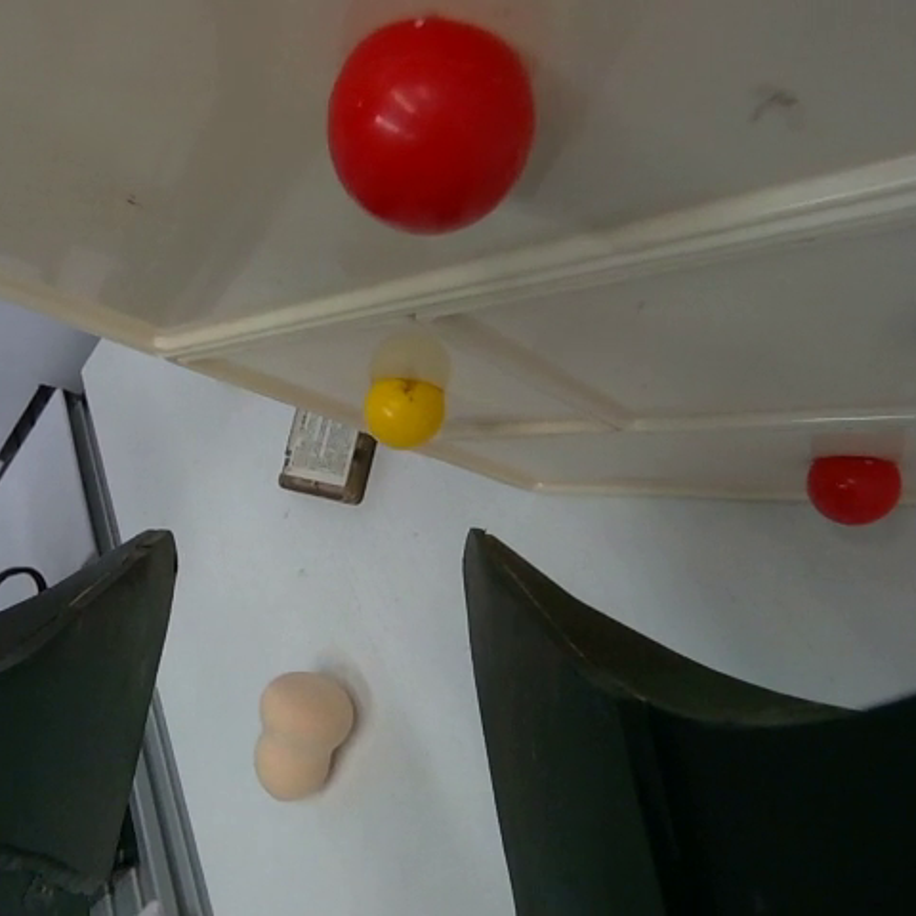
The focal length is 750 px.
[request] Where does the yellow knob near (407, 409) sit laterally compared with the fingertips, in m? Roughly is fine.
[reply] Right by 0.02 m
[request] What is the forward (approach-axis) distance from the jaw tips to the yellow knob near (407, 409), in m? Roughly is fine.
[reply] 0.04 m
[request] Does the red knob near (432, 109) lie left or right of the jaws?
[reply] Right
